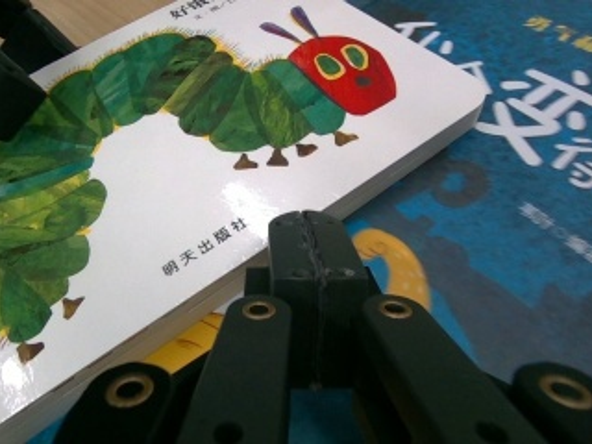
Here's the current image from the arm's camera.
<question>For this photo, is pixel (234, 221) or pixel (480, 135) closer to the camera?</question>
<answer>pixel (234, 221)</answer>
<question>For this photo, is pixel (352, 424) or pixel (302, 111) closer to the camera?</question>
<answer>pixel (352, 424)</answer>
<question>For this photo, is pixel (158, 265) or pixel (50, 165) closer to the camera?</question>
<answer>pixel (158, 265)</answer>
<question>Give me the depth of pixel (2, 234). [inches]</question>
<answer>~3.9 inches</answer>
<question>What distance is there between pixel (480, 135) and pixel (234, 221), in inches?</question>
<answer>~3.2 inches</answer>
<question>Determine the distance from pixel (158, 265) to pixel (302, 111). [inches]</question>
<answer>~2.4 inches</answer>
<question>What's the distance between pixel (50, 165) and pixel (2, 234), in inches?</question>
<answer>~1.0 inches</answer>
